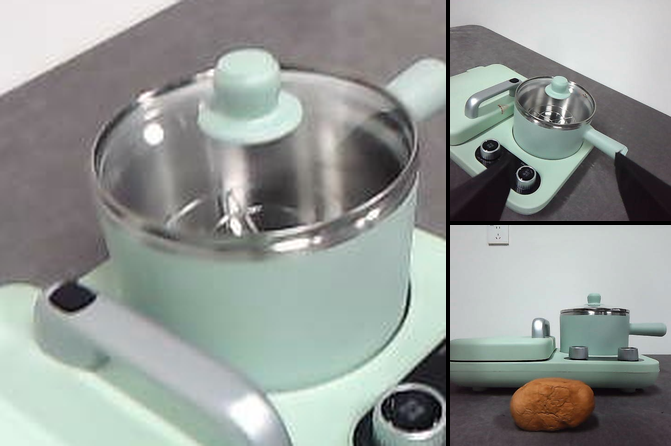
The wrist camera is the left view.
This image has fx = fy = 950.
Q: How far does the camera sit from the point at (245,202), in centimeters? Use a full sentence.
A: The camera is separated from the point at (245,202) by 46.4 cm.
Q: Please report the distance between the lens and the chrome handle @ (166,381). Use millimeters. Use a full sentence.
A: In camera coordinates, the chrome handle @ (166,381) has a depth of 372 mm.
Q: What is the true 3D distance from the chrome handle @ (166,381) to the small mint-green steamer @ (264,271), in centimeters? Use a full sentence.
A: distance from the chrome handle @ (166,381) to the small mint-green steamer @ (264,271) is roughly 6.8 cm
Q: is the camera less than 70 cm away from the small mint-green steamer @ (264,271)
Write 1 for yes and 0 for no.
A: 1
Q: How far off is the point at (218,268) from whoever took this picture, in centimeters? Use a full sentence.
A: From the viewpoint of this photo, the point at (218,268) is 41.0 cm away.
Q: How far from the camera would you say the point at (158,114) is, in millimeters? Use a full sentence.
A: In this image, the depth of the point at (158,114) is roughly 497 mm.
